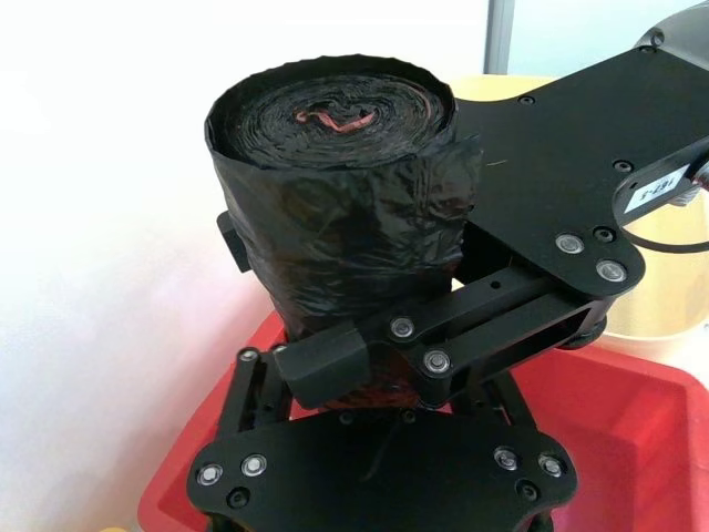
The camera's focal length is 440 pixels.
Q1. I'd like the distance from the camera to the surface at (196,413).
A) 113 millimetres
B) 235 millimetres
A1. B

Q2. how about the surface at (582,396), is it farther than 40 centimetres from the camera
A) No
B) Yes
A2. A

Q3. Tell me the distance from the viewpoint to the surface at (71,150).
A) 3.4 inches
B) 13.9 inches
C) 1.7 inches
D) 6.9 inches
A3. D

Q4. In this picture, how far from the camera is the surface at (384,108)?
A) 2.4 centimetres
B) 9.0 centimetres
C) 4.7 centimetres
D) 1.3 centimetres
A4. B

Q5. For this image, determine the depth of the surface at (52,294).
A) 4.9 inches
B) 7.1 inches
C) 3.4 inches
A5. B

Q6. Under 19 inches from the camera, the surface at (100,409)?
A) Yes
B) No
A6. A

